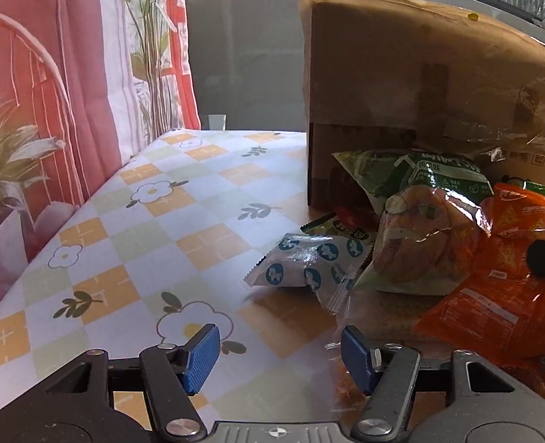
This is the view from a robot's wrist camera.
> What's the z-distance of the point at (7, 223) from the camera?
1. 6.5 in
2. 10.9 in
2
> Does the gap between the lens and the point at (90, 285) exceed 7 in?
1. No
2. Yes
2
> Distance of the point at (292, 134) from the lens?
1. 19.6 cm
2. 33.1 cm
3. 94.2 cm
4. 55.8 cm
4
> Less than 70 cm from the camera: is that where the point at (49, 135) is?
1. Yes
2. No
1
